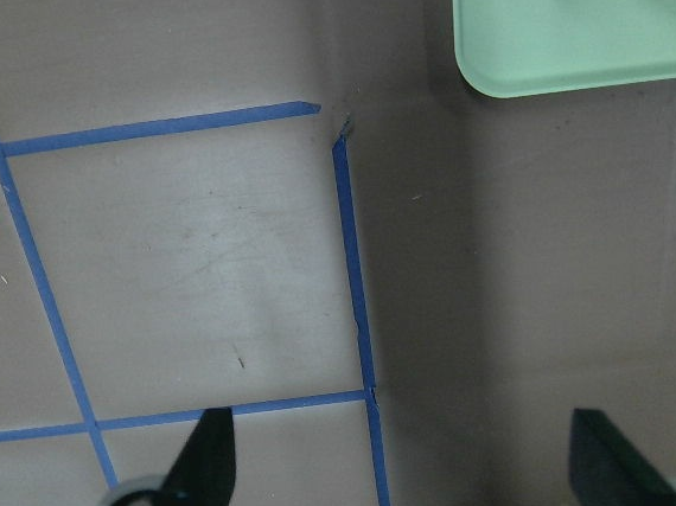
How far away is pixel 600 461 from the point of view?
0.361 feet

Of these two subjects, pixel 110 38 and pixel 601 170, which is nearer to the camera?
pixel 110 38

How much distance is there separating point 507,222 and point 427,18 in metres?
0.157

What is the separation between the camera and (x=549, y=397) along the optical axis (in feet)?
1.545

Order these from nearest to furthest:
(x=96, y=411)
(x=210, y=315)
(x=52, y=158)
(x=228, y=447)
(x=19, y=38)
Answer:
1. (x=228, y=447)
2. (x=19, y=38)
3. (x=52, y=158)
4. (x=210, y=315)
5. (x=96, y=411)

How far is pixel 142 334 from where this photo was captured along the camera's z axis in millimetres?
449

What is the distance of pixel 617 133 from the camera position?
39.0cm

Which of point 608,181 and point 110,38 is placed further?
point 608,181

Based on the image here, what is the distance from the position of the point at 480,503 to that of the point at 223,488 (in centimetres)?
46.4

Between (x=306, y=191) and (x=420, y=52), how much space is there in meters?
0.125

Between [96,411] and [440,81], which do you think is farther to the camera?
[96,411]

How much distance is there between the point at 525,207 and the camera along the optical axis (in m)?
0.410

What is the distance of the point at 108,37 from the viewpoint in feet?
1.207

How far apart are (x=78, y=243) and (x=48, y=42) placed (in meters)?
0.143

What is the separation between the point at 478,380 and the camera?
46.5 cm

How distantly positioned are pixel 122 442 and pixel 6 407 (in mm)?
100

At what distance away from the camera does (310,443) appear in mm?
489

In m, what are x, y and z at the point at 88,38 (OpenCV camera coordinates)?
(-0.165, -0.142, 0.368)

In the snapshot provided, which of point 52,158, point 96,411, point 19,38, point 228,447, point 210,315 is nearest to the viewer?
point 228,447

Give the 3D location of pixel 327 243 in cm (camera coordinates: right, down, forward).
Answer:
(-0.8, -0.7, 42.1)

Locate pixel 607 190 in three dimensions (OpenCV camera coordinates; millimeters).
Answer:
(200, -47, 405)

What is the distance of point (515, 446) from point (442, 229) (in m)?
0.217

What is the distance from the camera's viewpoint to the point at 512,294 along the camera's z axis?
43.6cm
